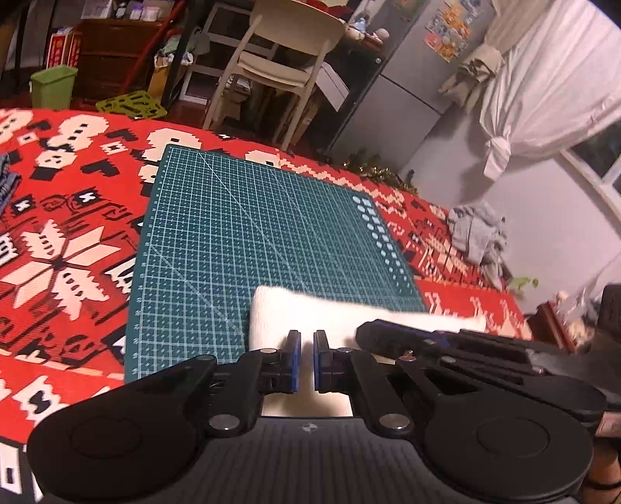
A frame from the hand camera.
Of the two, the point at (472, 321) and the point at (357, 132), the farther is the point at (357, 132).
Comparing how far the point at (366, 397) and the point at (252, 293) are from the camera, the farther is the point at (252, 293).
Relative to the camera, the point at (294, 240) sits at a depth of 28.4 centimetres.
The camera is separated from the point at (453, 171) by 143.8 centimetres.
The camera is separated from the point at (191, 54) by 107.4 centimetres.
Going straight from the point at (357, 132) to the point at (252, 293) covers 148.9 centimetres.
